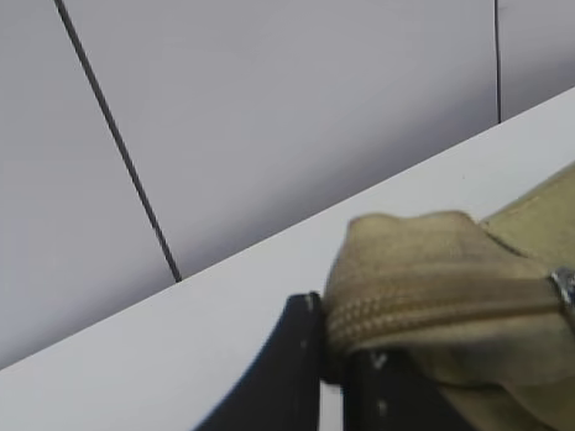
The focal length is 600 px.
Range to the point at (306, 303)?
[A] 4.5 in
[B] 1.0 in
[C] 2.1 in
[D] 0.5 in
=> A
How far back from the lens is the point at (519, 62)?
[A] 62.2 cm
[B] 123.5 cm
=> A
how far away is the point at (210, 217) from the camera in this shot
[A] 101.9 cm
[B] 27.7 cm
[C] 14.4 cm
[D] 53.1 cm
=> D
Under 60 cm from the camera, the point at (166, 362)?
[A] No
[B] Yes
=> B
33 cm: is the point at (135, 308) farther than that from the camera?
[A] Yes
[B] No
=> A
